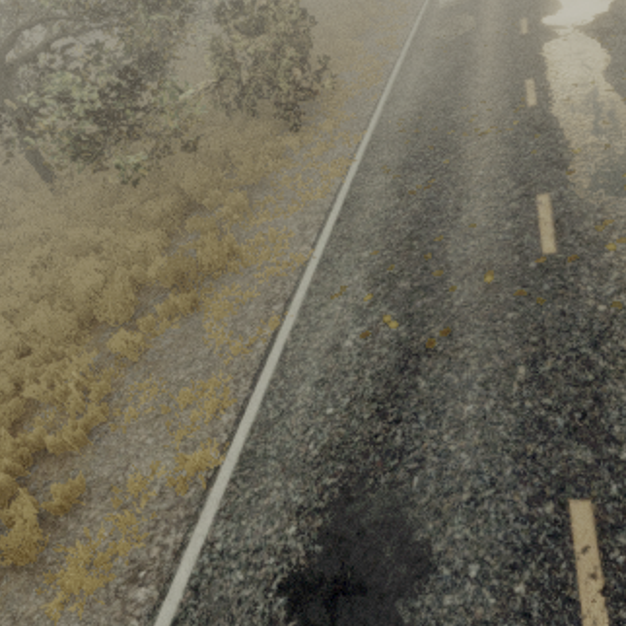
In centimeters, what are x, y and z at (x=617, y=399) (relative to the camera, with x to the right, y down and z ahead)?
(294, 81, 598)

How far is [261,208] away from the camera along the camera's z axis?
12.3 metres

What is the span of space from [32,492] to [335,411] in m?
3.85

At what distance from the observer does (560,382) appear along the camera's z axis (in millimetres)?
6365

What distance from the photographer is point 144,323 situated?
1024 centimetres

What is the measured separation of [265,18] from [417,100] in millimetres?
4314

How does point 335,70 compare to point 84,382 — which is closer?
point 84,382

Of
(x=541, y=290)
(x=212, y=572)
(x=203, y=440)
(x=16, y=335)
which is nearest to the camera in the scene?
(x=212, y=572)

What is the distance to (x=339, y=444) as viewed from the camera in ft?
22.6

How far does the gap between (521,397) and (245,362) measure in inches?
152

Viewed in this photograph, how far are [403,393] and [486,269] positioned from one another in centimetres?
223

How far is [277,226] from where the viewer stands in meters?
11.7

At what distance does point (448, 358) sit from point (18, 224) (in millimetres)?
12977

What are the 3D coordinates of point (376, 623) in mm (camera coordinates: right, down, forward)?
(532, 2343, 5384)

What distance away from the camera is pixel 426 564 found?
555 cm

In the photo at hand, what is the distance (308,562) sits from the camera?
6.03 metres

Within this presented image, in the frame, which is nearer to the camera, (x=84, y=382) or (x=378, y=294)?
(x=378, y=294)

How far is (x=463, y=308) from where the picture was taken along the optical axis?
7745 mm

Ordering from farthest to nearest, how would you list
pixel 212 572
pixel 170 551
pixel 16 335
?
pixel 16 335 → pixel 170 551 → pixel 212 572

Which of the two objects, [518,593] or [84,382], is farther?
[84,382]

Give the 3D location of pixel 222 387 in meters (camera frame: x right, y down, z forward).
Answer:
(-1.13, 0.89, 8.64)

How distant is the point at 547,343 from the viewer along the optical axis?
22.4 ft

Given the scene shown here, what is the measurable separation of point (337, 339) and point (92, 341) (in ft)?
15.2
